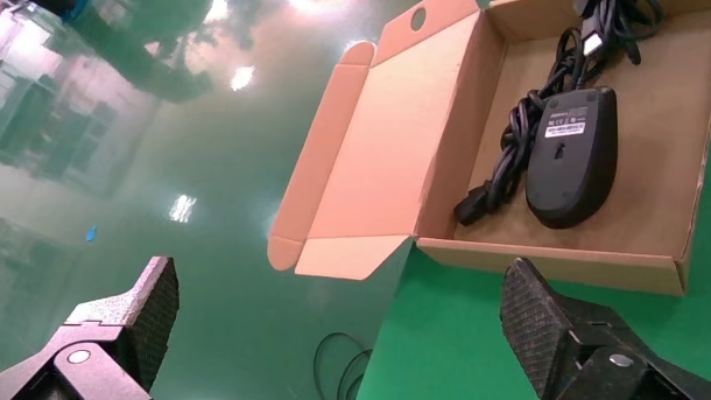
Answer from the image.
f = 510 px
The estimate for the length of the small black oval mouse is 100 mm.
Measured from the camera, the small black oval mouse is 366 mm away.
